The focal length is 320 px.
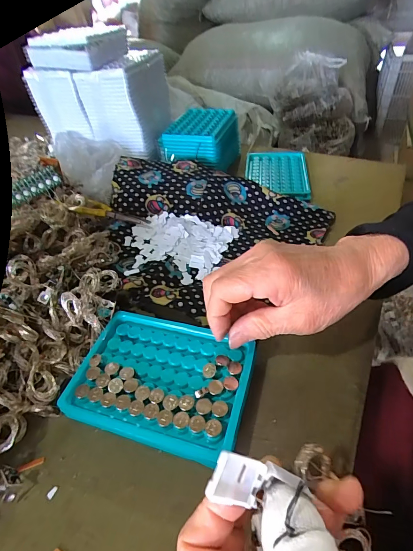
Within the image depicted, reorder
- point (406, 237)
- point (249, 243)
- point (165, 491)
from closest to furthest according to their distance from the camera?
1. point (165, 491)
2. point (406, 237)
3. point (249, 243)

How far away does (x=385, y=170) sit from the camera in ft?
1.69

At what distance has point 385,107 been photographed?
2253mm

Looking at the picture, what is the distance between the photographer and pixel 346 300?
21.8cm

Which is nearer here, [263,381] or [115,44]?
[263,381]

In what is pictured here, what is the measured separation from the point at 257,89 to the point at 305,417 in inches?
78.44

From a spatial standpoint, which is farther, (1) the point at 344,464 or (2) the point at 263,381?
(2) the point at 263,381

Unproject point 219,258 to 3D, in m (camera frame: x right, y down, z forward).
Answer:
(0.015, -0.019, 0.373)

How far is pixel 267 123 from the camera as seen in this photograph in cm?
177.9

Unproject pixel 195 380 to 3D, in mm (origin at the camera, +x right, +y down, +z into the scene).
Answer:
(-8, 81, 250)

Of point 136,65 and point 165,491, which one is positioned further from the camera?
point 136,65

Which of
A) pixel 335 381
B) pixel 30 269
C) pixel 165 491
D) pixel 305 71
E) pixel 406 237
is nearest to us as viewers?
pixel 165 491

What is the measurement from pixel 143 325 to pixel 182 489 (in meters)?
0.13

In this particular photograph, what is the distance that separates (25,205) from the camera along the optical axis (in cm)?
38.7

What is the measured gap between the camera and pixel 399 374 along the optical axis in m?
0.33

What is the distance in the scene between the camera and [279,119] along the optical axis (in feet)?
5.47

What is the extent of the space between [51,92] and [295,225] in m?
0.41

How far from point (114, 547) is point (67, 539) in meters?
0.03

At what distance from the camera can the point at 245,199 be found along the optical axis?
43.6 centimetres

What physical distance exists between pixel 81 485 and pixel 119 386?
0.221ft

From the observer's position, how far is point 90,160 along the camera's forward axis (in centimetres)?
48.1

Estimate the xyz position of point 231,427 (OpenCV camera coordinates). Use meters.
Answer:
(0.017, 0.107, 0.227)

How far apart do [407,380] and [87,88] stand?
54.4cm
